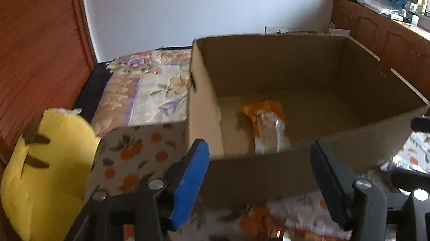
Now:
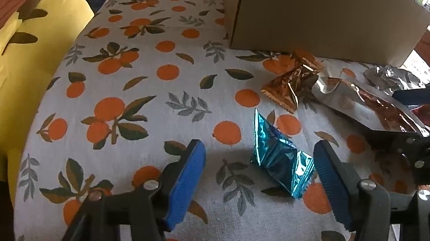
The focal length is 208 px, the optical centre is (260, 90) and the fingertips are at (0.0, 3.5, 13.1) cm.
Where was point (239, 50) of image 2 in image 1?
[218, 210]
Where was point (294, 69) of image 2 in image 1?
[265, 227]
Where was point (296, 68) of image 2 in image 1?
[267, 226]
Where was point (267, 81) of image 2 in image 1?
out of view
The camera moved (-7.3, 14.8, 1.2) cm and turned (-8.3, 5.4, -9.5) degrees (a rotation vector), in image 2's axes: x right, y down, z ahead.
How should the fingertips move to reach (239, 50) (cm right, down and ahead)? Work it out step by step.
In image 1: (218, 210)
Lens distortion: too large to triangulate
Depth: about 22.2 cm
Right of the camera: about -2.4 cm
Down from the camera: about -4.4 cm
Offset = (right, down, depth) - fingertips = (-2.4, -4.4, 22.2) - (0.0, 3.5, 13.1) = (-2.4, -7.9, 9.1) cm
Between the fingers? no
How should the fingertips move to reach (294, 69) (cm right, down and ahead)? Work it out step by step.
In image 1: (265, 227)
Lens distortion: too large to triangulate
Depth: about 18.9 cm
Right of the camera = (x - centre x) * depth / focal length = (294 - 260) * 18.9 / 208 = 3.1 cm
Down from the camera = (y - centre y) * depth / focal length = (69 - 90) * 18.9 / 208 = -1.9 cm
Offset = (right, down, depth) - fingertips = (3.1, -1.9, 18.9) - (0.0, 3.5, 13.1) = (3.1, -5.4, 5.8) cm
Between the fingers? no
